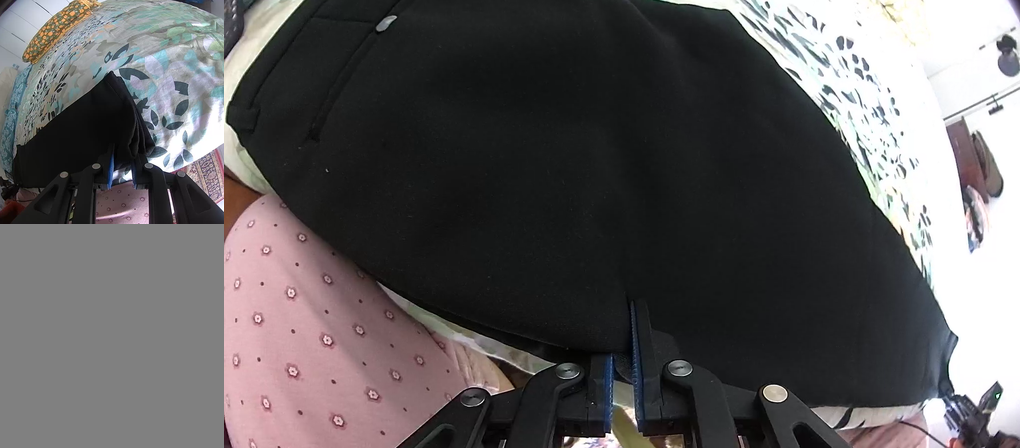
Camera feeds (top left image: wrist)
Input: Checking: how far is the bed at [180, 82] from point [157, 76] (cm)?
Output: The distance is about 3.7 centimetres.
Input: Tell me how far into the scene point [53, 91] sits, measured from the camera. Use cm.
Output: Estimated at 34.2 centimetres.
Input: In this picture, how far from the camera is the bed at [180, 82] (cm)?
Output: It's 12.1 centimetres away.
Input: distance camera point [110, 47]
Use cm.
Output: The depth is 24.5 centimetres.
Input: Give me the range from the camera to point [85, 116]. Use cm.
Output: That's 16.5 centimetres.
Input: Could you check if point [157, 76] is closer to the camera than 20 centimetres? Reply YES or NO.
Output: YES
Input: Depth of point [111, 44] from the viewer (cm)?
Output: About 25.1 centimetres.
